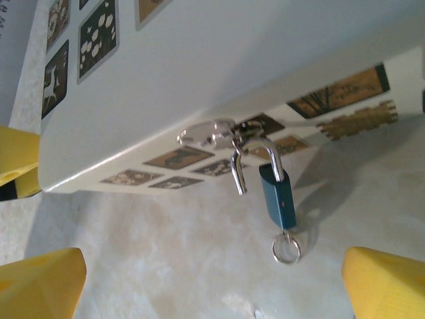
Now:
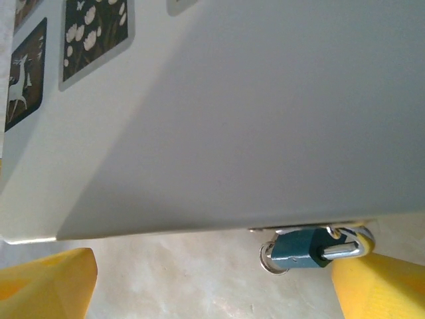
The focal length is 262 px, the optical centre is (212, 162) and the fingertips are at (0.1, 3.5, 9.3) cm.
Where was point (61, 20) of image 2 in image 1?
[78, 40]
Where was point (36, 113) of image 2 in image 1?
[62, 102]
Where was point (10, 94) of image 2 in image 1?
[45, 93]
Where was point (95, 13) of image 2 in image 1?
[98, 33]
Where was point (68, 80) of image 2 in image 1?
[82, 76]
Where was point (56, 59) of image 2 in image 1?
[75, 65]
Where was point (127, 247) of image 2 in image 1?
[129, 206]
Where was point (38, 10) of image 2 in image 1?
[63, 35]
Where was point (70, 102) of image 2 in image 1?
[84, 89]
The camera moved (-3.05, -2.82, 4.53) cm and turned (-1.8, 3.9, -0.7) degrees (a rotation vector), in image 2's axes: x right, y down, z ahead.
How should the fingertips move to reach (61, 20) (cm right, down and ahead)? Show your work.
Same point in image 1: (78, 40)
Lens distortion: small
With the camera's turn undone = (78, 40) rotated by (1.8, -3.9, 0.7) degrees = (54, 23)
Parallax in x = 54 − 61 = -7 px, too small to triangulate
Depth by eye ≈ 9.2 cm
Right of the camera = (x − centre x) × depth / focal length = (61 − 212) × 9.2 / 262 = -5.3 cm
Down from the camera = (y − centre y) × depth / focal length = (20 − 162) × 9.2 / 262 = -5.0 cm
From the fingertips = (right, down, depth) − fingertips = (-5.3, -5.0, 9.2) − (0.1, 3.5, 9.3) = (-5.4, -8.5, -0.1) cm
Is that point where the fingertips would close? no
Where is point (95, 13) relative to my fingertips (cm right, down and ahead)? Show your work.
Same point in image 1: (98, 33)
Lens distortion: too large to triangulate
Depth by eye ≈ 7.8 cm
Right of the camera = (x − centre x) × depth / focal length = (95 − 212) × 7.8 / 262 = -3.5 cm
Down from the camera = (y − centre y) × depth / focal length = (13 − 162) × 7.8 / 262 = -4.4 cm
From the fingertips = (right, down, depth) − fingertips = (-3.5, -4.4, 7.8) − (0.1, 3.5, 9.3) = (-3.6, -7.9, -1.5) cm
Is that point where the fingertips would close? no
